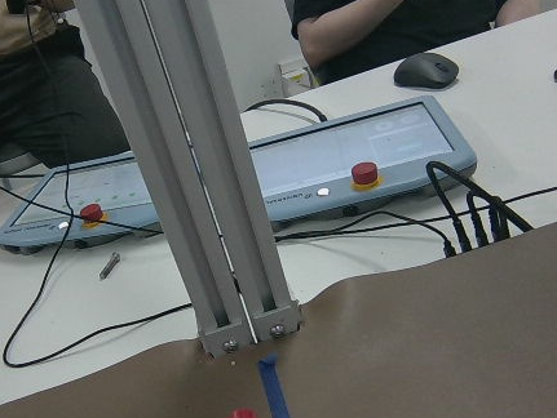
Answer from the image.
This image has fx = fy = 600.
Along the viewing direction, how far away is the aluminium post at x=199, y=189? 34.1 cm
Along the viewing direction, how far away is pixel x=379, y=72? 108.7 cm
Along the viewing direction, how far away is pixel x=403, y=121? 81.9 cm
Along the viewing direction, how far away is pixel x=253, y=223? 35.9 cm
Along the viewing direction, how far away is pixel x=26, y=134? 125.4 cm
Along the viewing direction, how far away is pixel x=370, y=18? 139.9 cm
